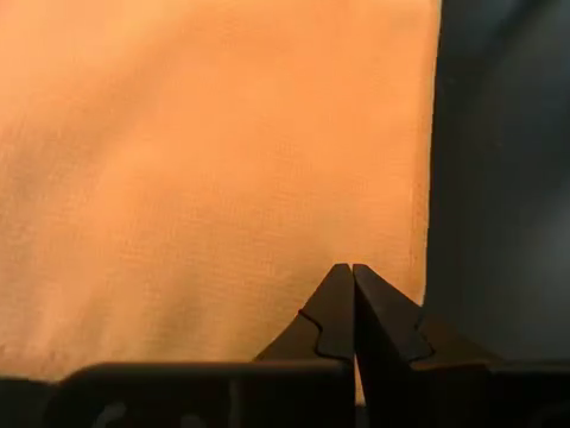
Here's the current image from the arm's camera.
Operator: I'd like the distance from the camera to the spot at pixel 35,201. Say it as you would aloud.
Robot: Eleven centimetres.
Operator: I'd like the distance from the camera to the spot at pixel 268,228. Say it as you would aloud.
Robot: Twelve centimetres.
Operator: I'd like the distance from the camera to the spot at pixel 454,133. Say it as you would aloud.
Robot: Fifteen centimetres.
Operator: I'd like the distance from the camera to the spot at pixel 86,32. Say it as you would aloud.
Robot: Thirteen centimetres.
Operator: I'd like the distance from the camera to the spot at pixel 245,117. Say it as you would aloud.
Robot: Thirteen centimetres.
